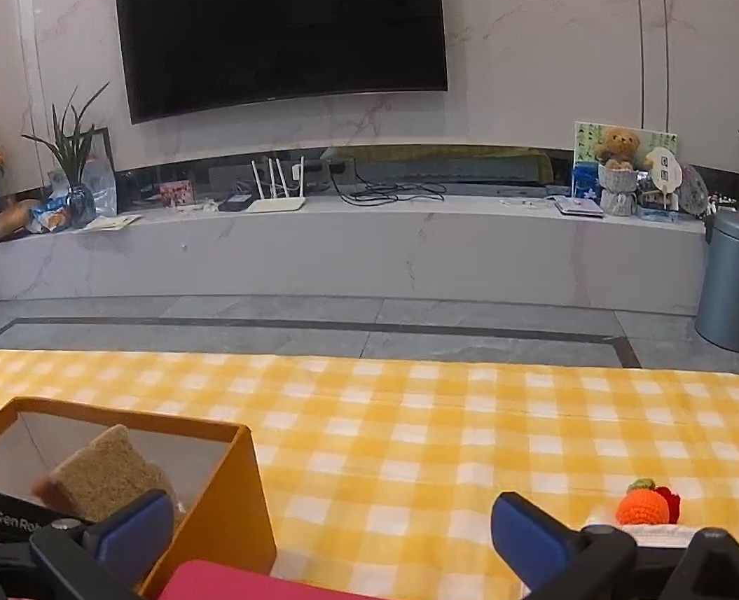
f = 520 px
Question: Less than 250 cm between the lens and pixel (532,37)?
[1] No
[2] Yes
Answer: [2] Yes

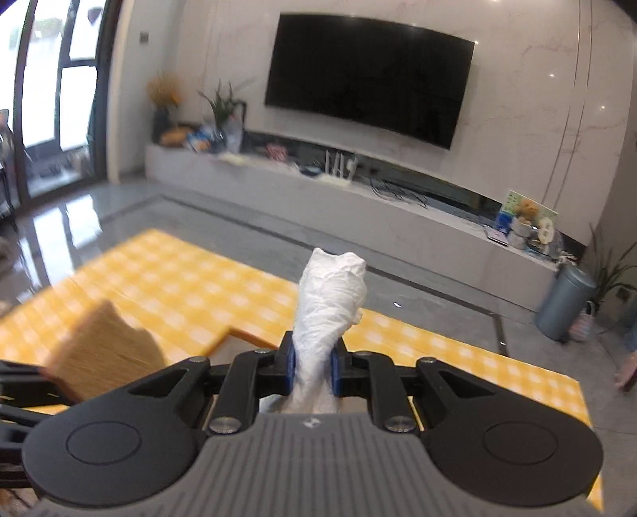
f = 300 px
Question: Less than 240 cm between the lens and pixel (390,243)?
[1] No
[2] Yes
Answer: [2] Yes

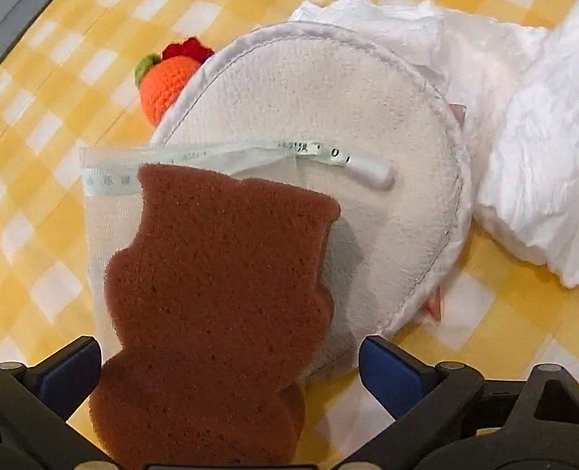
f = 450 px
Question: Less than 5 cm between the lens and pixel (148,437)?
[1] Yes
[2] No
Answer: [2] No

